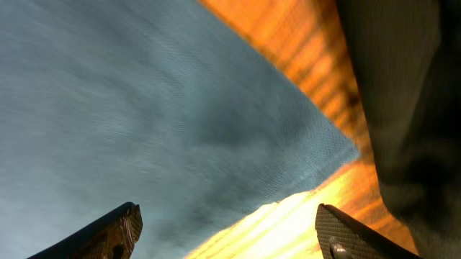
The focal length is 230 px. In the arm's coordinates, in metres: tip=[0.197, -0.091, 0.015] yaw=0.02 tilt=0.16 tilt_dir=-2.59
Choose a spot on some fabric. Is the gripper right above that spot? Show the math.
Fabric: pixel (155, 119)
Where the gripper would land: (236, 167)
Offset right in the picture: about -0.041 m
Offset up in the picture: about 0.024 m
Picture right, in the arm's axes = (cos(yaw), sin(yaw)) = (cos(0.02), sin(0.02)) = (1.000, 0.020)
Picture up, in the arm's axes = (-sin(yaw), cos(yaw)) = (-0.020, 1.000)
Move = offset right * picture right + offset up * picture up = -0.041 * (1.000, 0.020) + 0.024 * (-0.020, 1.000) = (-0.041, 0.023) m
Target = tip + move = (0.197, -0.091) + (-0.041, 0.023) = (0.156, -0.068) m
Distance to move = sqrt((-0.041)^2 + 0.023^2) = 0.047 m
Lined up (within 0.02 m)? 0.047 >= 0.02, so no
